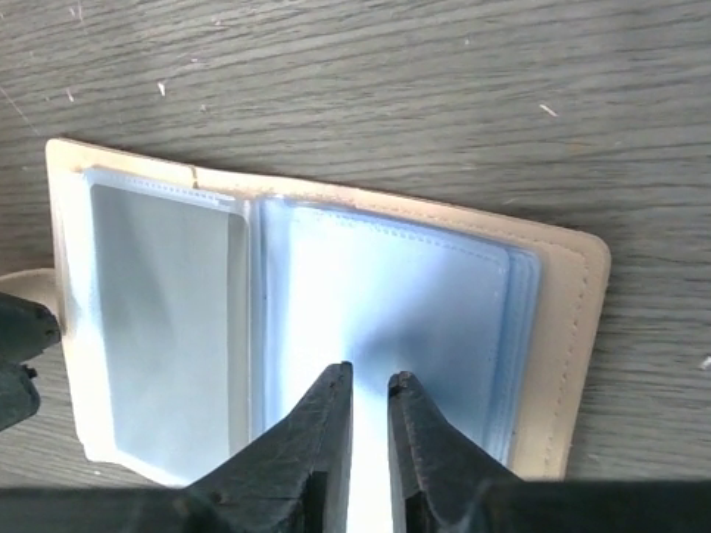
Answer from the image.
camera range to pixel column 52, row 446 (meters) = 0.24
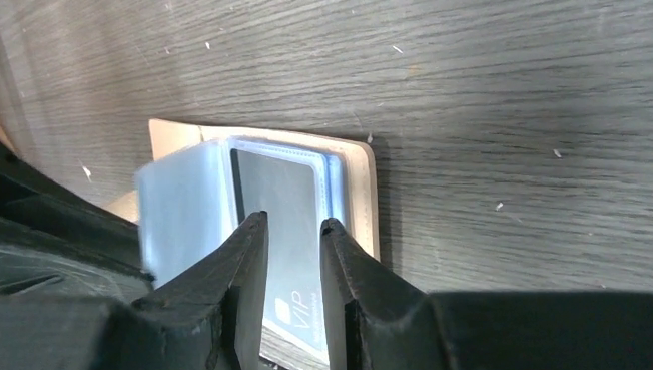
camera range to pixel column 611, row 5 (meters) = 0.10
